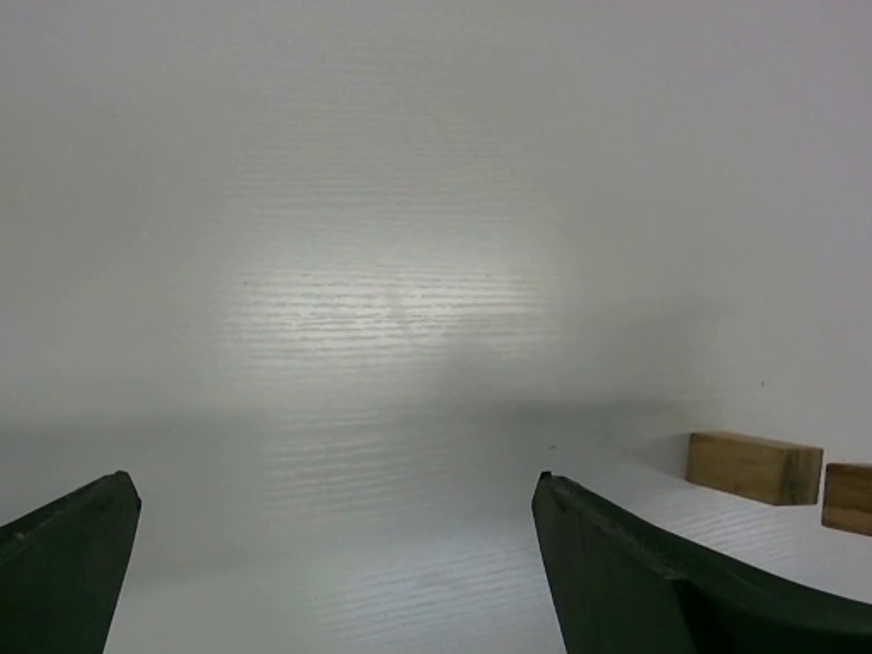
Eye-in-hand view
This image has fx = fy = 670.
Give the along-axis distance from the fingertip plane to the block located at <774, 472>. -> 10.3cm.
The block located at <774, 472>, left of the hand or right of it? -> Right.
